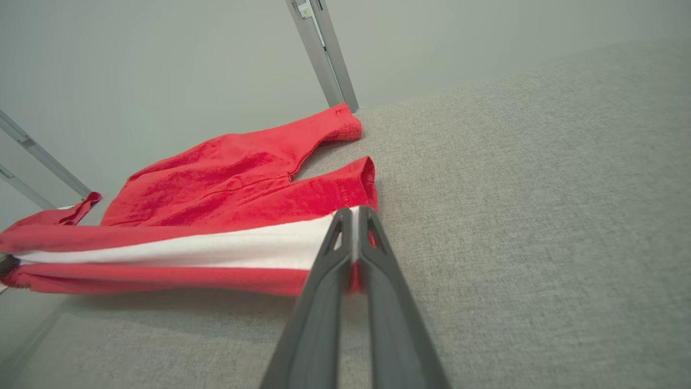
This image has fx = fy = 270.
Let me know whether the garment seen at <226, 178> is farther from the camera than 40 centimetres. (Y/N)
N

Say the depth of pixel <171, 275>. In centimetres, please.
~15.4 centimetres

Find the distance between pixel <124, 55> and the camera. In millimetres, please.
~623 millimetres

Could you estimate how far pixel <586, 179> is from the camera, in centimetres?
~15.8 centimetres

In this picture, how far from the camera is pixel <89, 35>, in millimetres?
~596 millimetres

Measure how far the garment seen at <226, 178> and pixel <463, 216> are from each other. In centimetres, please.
~23.0 centimetres

